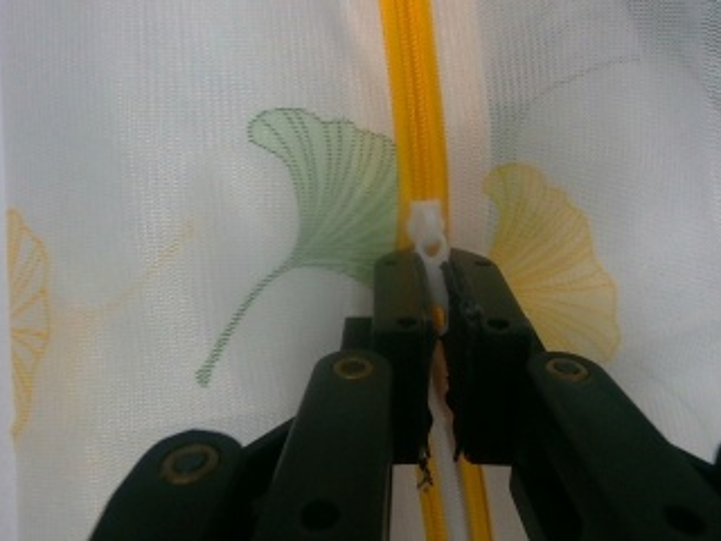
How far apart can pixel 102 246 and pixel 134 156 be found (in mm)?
23

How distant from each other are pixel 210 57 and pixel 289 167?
0.133 ft

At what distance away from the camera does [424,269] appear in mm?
97

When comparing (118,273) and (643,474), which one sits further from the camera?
(118,273)

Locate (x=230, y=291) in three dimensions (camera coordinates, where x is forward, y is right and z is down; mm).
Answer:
(102, -26, 4)

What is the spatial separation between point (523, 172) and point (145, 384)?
103 millimetres

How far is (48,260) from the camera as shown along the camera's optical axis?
122mm

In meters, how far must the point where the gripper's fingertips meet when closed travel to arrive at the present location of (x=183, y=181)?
0.064

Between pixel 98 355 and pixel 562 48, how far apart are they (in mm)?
139

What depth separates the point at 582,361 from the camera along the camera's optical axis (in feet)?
0.234

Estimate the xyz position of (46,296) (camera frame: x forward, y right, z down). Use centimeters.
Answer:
(12.2, -7.7, 0.6)

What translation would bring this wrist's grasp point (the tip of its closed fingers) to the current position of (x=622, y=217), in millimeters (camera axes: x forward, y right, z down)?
(12, 55, -20)

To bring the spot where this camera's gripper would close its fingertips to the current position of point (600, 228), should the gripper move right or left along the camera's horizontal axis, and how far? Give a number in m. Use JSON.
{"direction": "right", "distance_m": 0.046}

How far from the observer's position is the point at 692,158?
0.406ft

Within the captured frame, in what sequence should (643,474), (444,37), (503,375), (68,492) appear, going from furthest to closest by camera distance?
(68,492) → (444,37) → (503,375) → (643,474)

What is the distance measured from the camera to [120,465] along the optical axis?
0.124 m

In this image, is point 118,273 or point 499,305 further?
point 118,273

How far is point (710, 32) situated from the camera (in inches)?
4.78

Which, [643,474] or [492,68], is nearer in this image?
[643,474]

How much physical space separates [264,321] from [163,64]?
66mm

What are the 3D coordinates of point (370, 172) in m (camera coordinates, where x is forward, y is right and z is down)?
(0.102, 0.002, -0.020)

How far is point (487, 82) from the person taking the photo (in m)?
0.100

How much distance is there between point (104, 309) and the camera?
12.2 cm

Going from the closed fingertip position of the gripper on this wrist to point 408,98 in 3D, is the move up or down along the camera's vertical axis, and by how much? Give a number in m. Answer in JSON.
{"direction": "up", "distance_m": 0.041}

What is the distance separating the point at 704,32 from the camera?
121mm

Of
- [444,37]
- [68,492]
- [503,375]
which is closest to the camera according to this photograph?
[503,375]

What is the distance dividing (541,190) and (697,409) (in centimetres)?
7.3
